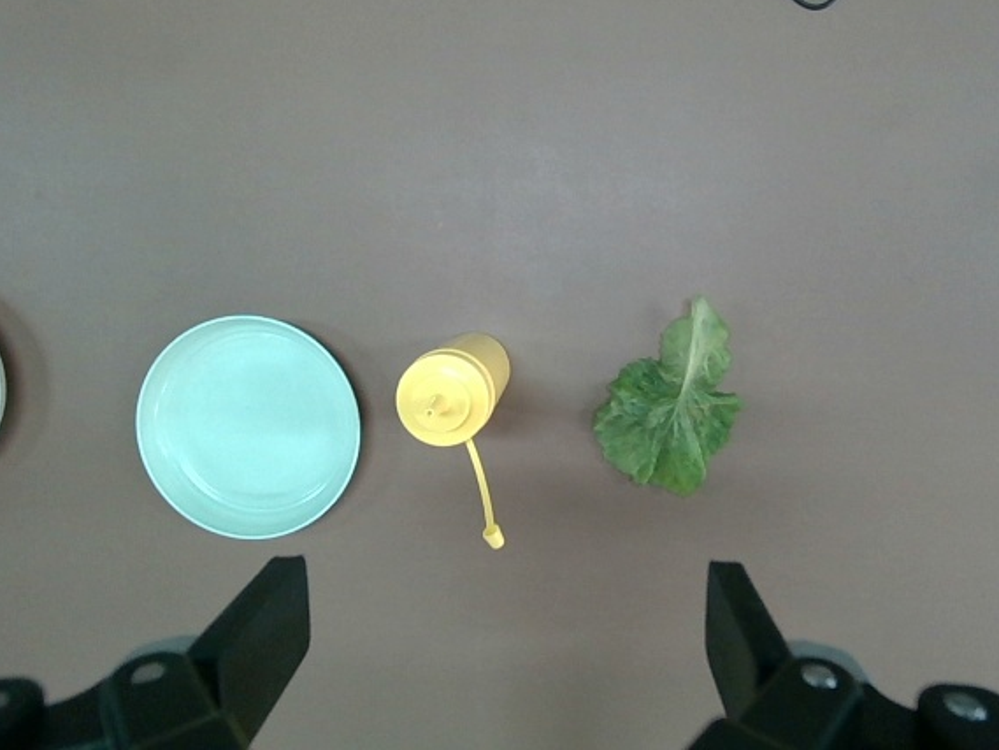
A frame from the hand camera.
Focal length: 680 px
**Question:** If a person described the leaf located at column 662, row 424 as being to the left of the yellow squeeze bottle located at column 452, row 389 here, did they make an error?
**Answer:** yes

**Question:** A vertical line sweeps across the photo from left to right. Which does it reach last, the yellow squeeze bottle located at column 452, row 389 or the leaf located at column 662, row 424?
**Answer:** the leaf

